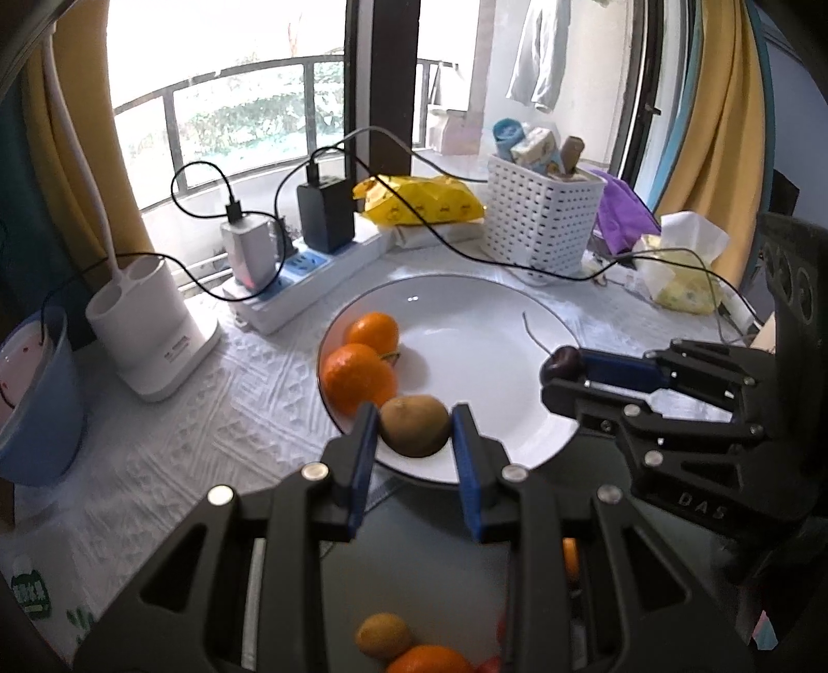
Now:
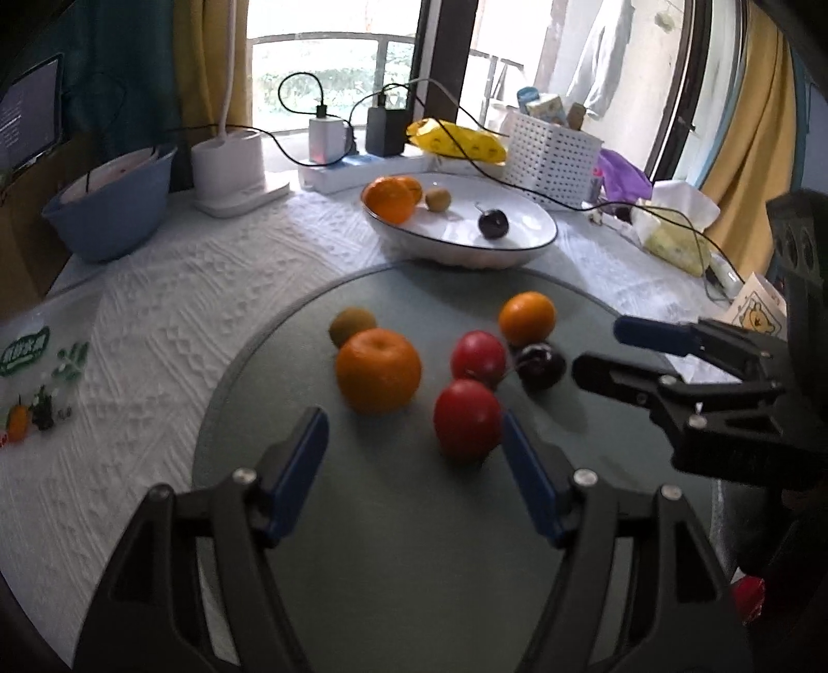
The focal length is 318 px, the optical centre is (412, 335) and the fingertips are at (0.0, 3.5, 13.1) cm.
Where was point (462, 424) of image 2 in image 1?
out of view
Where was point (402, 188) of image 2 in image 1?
[375, 364]
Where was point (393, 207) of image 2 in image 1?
[367, 402]
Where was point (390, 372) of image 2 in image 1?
out of view
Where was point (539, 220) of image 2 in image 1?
[554, 331]
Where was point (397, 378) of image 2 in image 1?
out of view
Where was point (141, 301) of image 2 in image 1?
[113, 562]
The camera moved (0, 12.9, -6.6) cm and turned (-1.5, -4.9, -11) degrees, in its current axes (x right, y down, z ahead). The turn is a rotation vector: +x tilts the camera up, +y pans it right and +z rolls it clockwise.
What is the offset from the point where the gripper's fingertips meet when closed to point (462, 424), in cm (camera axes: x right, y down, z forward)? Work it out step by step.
Same point in image 1: out of view, so can't triangulate
Depth ≈ 11.9 cm
Right of the camera ≈ 2.0 cm
Down from the camera ≈ 3.5 cm
Offset = (right, down, depth) - fingertips = (2.0, 3.5, 11.9) - (0.0, 3.5, 13.1) = (2.0, 0.0, -1.2) cm
Between the fingers? yes
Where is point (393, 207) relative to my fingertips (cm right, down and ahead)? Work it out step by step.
Same point in image 1: (367, 402)
Lens distortion: small
Corrected for the turn = (367, 402) rotated by (1.5, 4.9, 11) degrees = (384, 386)
Shift in y = 386 - 207 = 179 px
Pixels from centre = 386 - 335 = 51 px
Depth = (focal length * move down - pixels from centre * move ahead) / shift = (318 * 12.9 - 51 * (-6.6)) / 179 = (4102.2 - (-336.6)) / 179 = 4438.8 / 179 = 24.8 cm
Right of the camera ≈ -1.6 cm
Down from the camera ≈ -10.5 cm
Offset = (right, down, depth) - fingertips = (-1.6, -10.5, 24.8) - (0.0, 3.5, 13.1) = (-1.6, -14.0, 11.7) cm
Between the fingers? no
